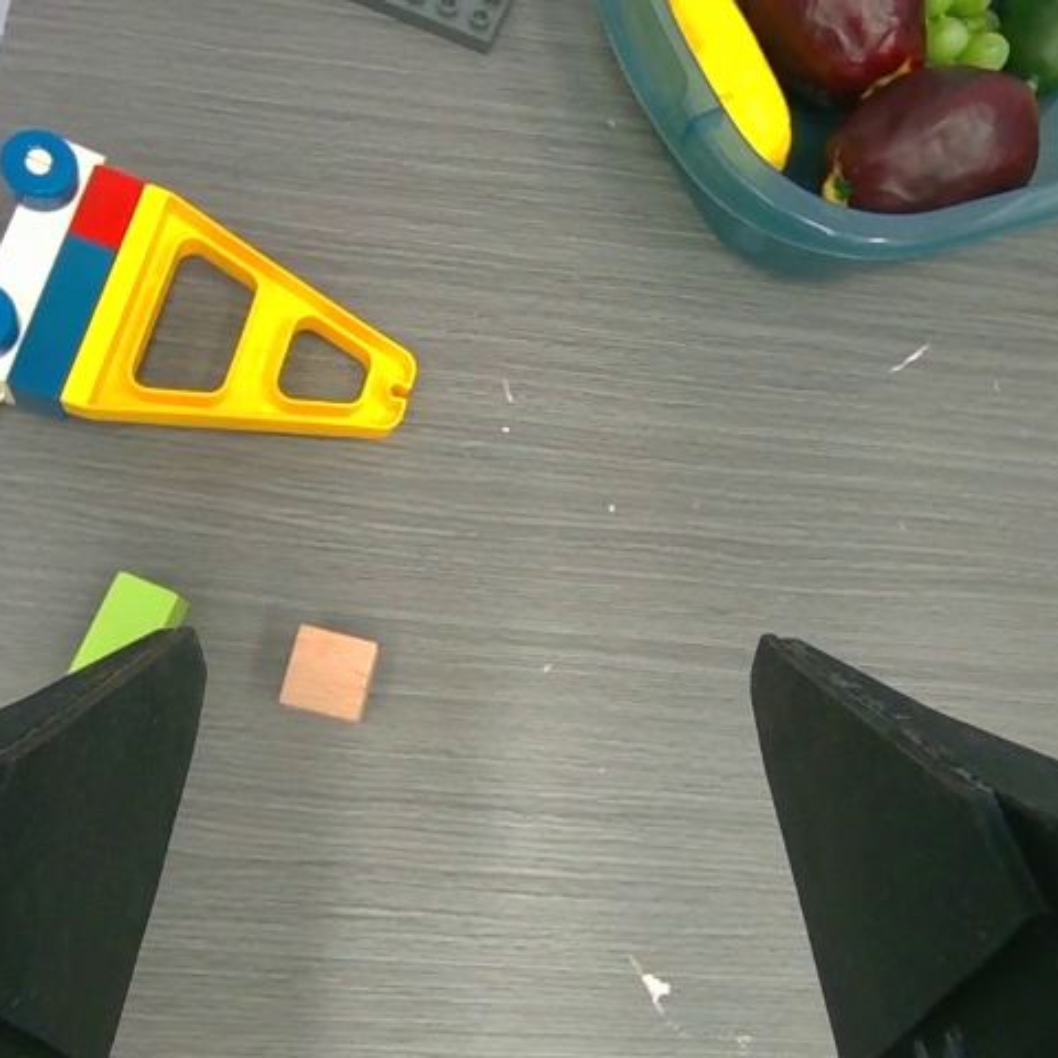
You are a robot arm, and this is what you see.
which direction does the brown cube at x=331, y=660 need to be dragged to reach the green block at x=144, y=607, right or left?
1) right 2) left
2)

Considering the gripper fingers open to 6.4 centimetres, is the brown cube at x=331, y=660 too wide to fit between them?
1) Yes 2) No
2)

